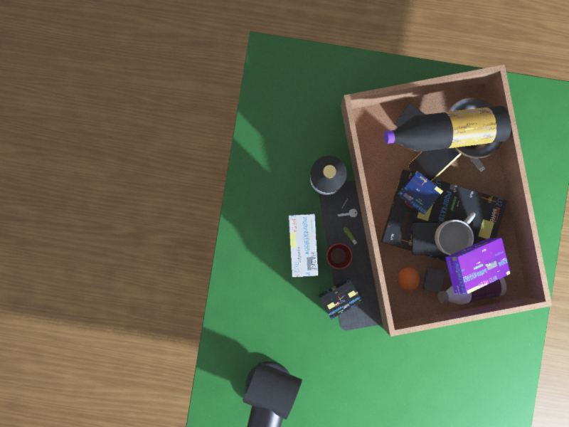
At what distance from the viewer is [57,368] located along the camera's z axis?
11.791ft

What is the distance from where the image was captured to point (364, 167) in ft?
9.563

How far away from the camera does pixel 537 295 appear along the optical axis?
277.1 cm

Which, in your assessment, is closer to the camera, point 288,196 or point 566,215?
point 288,196

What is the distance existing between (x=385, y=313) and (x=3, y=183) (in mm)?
1509

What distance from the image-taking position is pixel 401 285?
2.862 meters

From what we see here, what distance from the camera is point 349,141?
2836mm

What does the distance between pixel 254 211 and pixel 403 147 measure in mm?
429

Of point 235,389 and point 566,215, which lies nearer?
point 235,389

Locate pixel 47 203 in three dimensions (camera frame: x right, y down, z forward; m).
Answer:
(-0.776, -0.031, 3.608)

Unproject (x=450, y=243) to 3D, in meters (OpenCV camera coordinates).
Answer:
(0.423, 0.075, 2.810)

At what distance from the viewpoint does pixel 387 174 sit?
2.913 meters

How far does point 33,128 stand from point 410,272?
1.446 meters

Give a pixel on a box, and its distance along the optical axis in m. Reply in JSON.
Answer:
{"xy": [477, 265], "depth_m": 2.685}

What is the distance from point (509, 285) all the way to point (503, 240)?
0.121m

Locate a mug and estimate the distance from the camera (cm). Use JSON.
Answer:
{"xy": [454, 235], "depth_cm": 281.0}

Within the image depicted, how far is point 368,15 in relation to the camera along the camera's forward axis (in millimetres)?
3610

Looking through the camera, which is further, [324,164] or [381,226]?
[381,226]

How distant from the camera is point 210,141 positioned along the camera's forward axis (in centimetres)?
360.6
